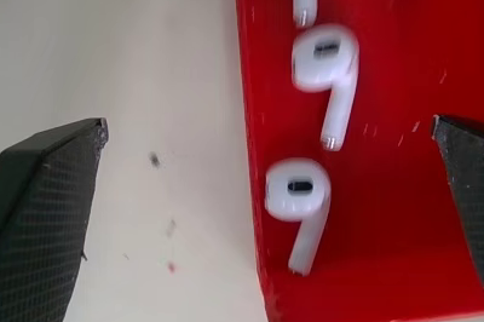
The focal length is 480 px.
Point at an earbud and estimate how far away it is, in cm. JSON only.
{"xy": [298, 183], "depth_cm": 14.8}
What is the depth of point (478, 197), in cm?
8.6
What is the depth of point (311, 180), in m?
0.146
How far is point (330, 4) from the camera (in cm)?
15.3
